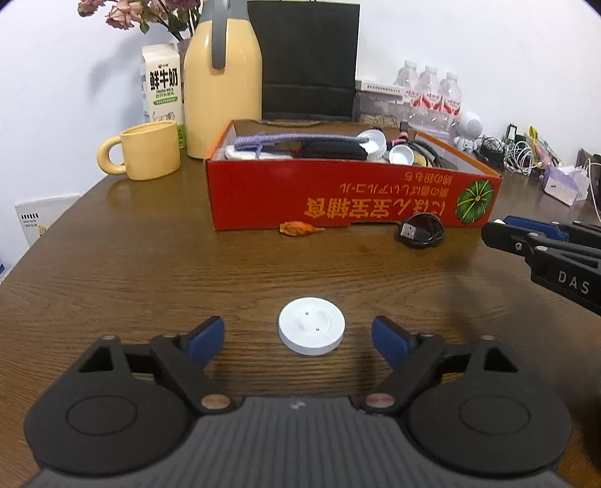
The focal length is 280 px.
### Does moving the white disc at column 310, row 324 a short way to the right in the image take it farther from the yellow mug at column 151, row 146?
yes

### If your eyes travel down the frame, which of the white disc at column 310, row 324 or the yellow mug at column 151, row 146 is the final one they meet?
the white disc

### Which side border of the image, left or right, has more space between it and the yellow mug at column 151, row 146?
right

